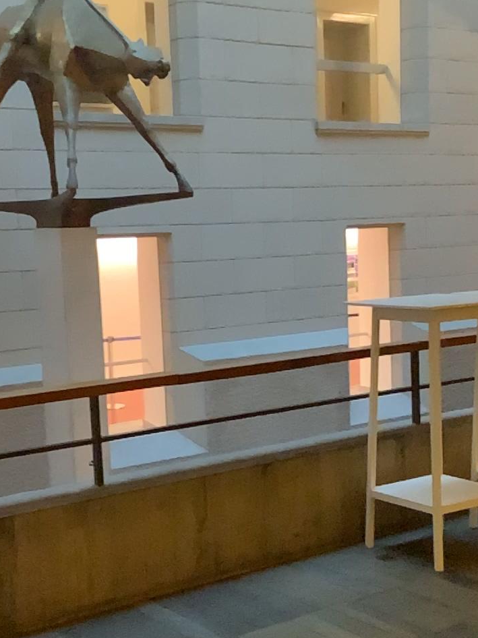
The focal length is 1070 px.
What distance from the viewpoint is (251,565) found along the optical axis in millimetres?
4846

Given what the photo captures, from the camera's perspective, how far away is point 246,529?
4825mm

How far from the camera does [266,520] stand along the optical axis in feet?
16.0

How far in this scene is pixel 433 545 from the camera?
464 centimetres

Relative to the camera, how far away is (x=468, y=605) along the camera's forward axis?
4.22 metres
